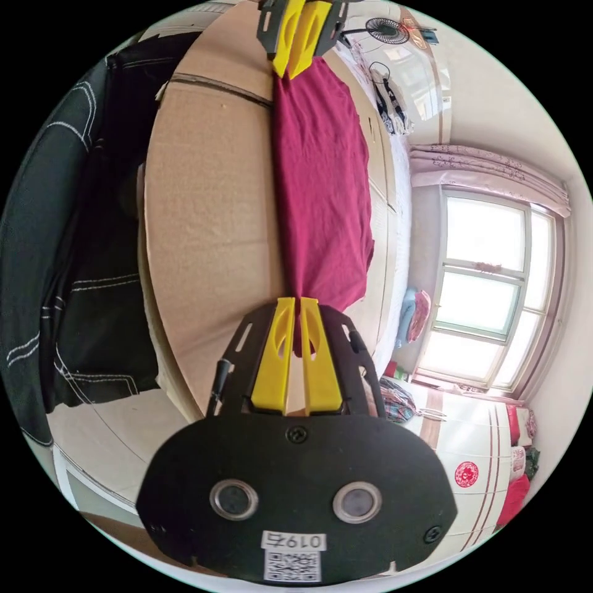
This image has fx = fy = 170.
Q1. Find the depth of pixel (178, 388). Report lengths in millimeters. Answer in a sentence.
A1. The z-distance from the camera to pixel (178, 388) is 155 mm.

Q2. Which one is more in the foreground, pixel (156, 264) or pixel (239, 304)? Answer in a sentence.
A2. Of pixel (156, 264) and pixel (239, 304), the shallower in depth is pixel (156, 264).

Q3. camera-to-pixel (437, 322) minus camera-to-pixel (349, 184) (millimeters)? Answer in a sentence.
A3. The depth of pixel (437, 322) exceeds that of pixel (349, 184) by 2660 mm.

Q4. Distance from camera: which is greater, pixel (427, 330) or pixel (178, 294)? Answer in a sentence.
A4. For pixel (427, 330) versus pixel (178, 294), the deeper object is pixel (427, 330).

Q5. Checking: how far is pixel (427, 330) from pixel (178, 388) (millimeters)? Answer in a sentence.
A5. Pixel (427, 330) and pixel (178, 388) sit about 4000 mm from each other.

Q6. How far off is pixel (437, 322) from pixel (178, 294) (millimeters)? Answer in a sentence.
A6. As the crow flies, pixel (178, 294) to pixel (437, 322) is 4273 mm.

Q7. Between pixel (349, 184) and pixel (156, 264), what's the distance (millimeters)? Answer in a sentence.
A7. The segment joining pixel (349, 184) and pixel (156, 264) has a length of 400 mm.

